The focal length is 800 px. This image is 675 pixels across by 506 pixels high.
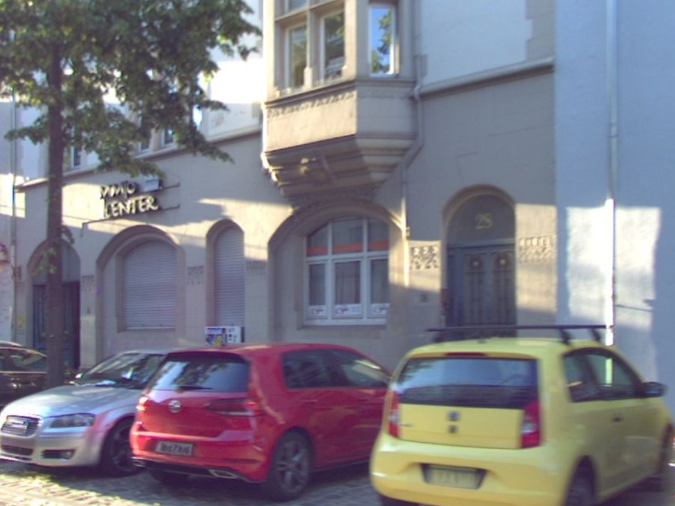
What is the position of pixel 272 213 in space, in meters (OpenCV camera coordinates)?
(-1.28, -0.73, 15.33)

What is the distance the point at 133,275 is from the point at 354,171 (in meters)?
6.92

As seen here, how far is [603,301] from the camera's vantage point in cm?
1161

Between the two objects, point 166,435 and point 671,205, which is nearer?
point 166,435

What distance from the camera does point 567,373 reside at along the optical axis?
18.8 ft

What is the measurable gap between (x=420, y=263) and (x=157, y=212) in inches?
260

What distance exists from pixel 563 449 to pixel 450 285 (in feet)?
25.2

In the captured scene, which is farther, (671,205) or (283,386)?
(671,205)

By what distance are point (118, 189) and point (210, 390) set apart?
39.4 feet

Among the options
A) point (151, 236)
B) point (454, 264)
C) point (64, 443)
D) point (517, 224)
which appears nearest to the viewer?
point (64, 443)

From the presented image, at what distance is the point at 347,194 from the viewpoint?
14263 mm

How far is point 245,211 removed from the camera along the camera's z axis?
1576 cm

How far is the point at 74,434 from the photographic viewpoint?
7992mm

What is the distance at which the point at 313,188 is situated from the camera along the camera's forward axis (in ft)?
47.5

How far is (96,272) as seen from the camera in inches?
729

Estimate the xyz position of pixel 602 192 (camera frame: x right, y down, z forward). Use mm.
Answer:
(3718, -807, 11759)

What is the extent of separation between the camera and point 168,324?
1743 centimetres

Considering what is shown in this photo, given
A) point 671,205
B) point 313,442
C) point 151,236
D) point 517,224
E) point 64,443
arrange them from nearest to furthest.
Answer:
point 313,442, point 64,443, point 671,205, point 517,224, point 151,236

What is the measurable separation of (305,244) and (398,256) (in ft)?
7.53

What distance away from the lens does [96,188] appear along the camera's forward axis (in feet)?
61.1

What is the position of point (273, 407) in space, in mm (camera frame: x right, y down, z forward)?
(-579, 1353, 7067)

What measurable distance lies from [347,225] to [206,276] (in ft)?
10.5

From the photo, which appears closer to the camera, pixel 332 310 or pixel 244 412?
pixel 244 412
